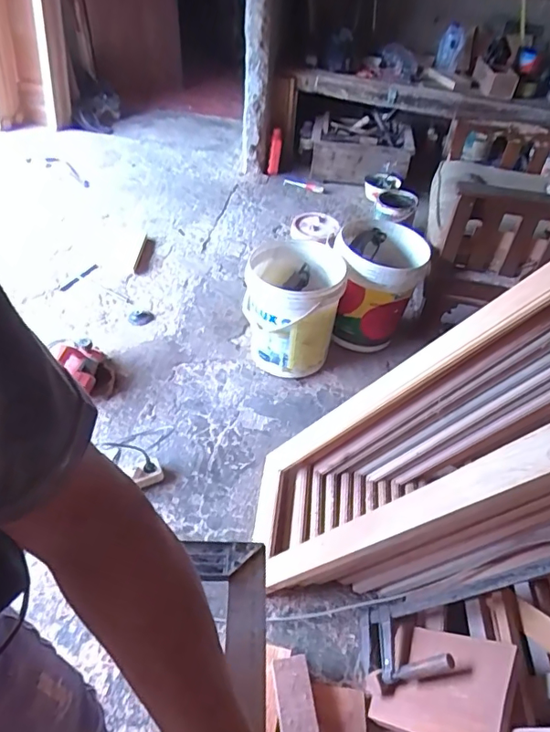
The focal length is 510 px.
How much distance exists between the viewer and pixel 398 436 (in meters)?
1.274

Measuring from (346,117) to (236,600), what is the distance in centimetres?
248.2

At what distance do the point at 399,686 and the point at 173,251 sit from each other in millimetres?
1748

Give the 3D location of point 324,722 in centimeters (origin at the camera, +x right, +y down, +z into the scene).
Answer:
(10.3, 73.8, 105.6)

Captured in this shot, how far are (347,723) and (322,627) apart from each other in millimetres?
195

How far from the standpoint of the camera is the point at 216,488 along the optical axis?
1435 mm

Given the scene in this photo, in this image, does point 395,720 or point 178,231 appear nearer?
point 395,720

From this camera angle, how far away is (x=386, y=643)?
110.8 cm

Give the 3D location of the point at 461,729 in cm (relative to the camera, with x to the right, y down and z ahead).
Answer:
(33.3, 64.9, 91.0)

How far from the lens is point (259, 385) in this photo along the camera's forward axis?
1708 millimetres

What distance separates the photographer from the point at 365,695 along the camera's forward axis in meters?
1.077

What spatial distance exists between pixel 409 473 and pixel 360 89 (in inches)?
74.28

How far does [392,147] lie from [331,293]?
1467mm

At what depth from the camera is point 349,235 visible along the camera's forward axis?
5.932 ft

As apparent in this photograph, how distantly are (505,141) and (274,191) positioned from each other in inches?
42.50

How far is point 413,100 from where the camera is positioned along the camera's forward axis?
249.4 centimetres

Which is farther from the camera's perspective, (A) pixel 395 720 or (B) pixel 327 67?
(B) pixel 327 67

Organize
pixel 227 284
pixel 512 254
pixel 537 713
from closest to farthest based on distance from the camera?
pixel 537 713 < pixel 512 254 < pixel 227 284

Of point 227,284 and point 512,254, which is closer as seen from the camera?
point 512,254

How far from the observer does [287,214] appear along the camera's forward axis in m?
2.474

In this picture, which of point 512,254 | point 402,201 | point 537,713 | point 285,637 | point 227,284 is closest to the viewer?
point 537,713

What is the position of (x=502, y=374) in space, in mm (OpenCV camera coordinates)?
(483, 18, 1087)

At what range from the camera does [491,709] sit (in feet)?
2.983
